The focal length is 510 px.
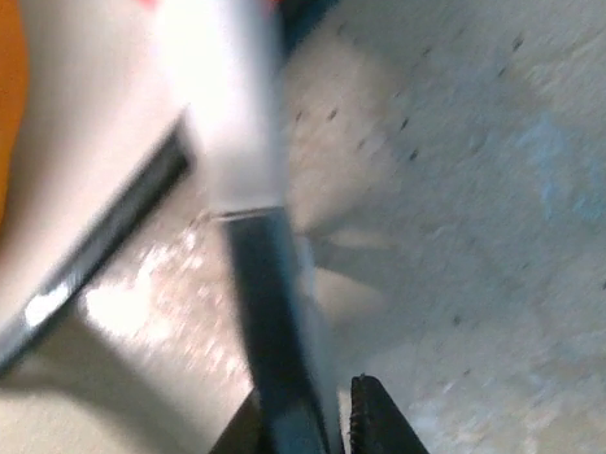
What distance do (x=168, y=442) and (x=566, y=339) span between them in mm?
90

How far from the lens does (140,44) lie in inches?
3.42

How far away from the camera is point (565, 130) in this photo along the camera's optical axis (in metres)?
0.093

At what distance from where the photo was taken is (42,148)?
9.2 cm

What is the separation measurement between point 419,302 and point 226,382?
4.4 centimetres

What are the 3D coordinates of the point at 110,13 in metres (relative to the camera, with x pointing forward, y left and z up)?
(0.086, 0.032, 0.036)

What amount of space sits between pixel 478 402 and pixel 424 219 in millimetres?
45

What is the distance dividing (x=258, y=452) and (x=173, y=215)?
46mm

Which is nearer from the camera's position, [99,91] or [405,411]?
[99,91]

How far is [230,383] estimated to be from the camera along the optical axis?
10.8 cm

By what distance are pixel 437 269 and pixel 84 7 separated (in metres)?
0.080

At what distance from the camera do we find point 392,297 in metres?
0.103

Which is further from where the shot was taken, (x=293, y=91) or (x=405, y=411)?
(x=405, y=411)

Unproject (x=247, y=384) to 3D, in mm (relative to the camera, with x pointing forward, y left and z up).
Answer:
(109, 12, -34)

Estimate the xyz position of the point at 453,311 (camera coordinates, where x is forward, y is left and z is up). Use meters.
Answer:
(0.104, -0.031, -0.017)

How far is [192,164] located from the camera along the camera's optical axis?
94 mm

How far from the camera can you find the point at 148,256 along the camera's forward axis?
0.325 ft

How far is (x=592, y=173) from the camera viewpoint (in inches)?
3.75

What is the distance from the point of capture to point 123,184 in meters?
0.094

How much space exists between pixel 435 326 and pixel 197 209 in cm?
5.4
